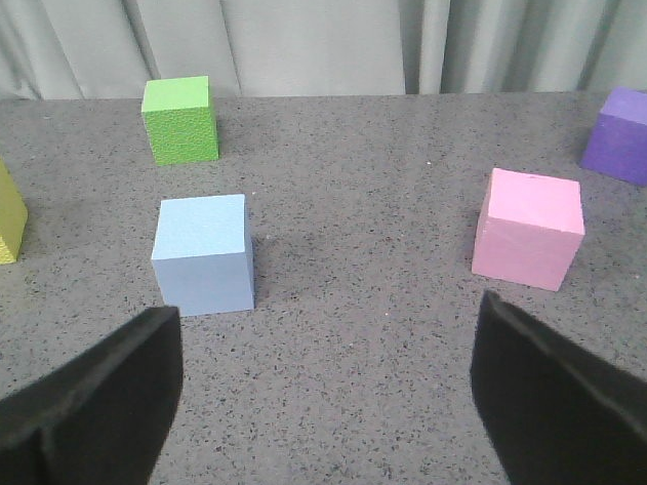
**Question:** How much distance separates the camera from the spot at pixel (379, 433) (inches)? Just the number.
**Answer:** 11.9

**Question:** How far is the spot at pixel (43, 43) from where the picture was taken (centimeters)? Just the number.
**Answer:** 55.7

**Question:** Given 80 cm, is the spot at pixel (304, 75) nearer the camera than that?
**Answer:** yes

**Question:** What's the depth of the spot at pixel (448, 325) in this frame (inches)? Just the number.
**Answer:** 14.0

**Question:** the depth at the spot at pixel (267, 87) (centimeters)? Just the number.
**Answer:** 59.5

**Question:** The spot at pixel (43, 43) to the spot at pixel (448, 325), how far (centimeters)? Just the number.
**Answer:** 52.8

